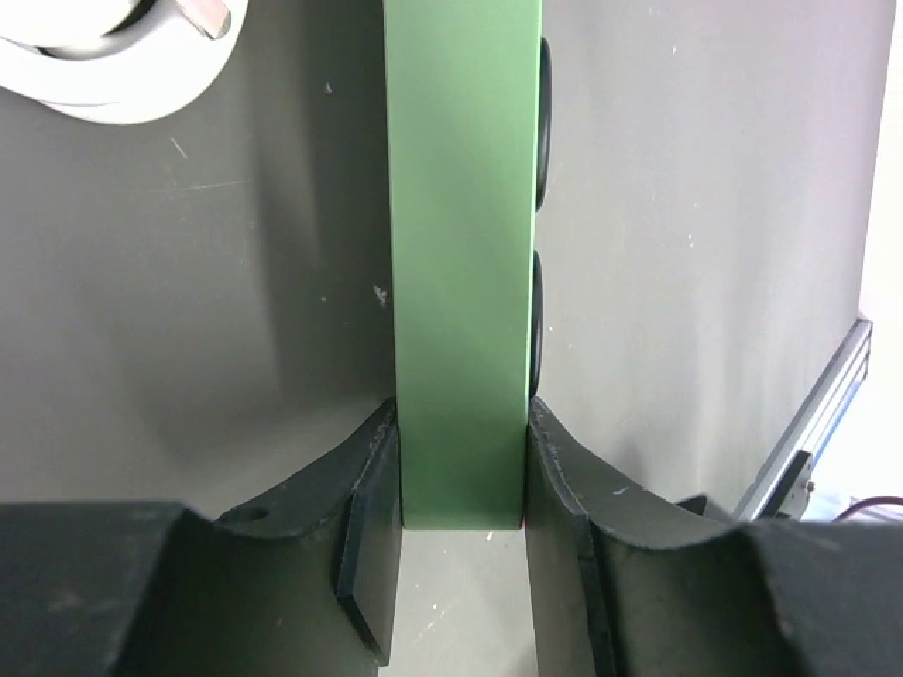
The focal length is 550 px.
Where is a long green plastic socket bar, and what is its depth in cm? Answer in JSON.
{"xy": [462, 57], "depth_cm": 9.9}
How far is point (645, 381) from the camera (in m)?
0.264
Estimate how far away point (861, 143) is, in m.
0.443
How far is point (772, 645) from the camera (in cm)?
3.4
